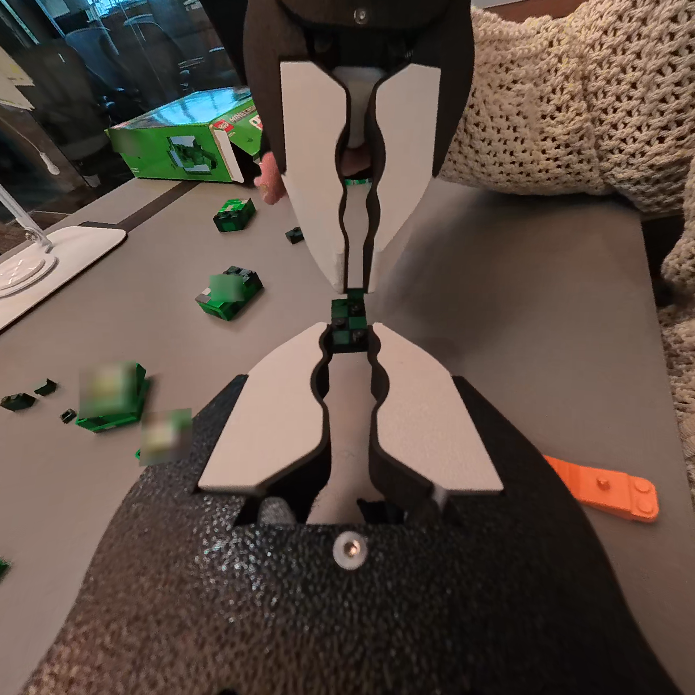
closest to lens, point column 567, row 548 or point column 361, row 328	point column 567, row 548
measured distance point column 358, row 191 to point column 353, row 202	2.7 cm
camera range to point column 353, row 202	34.6 cm
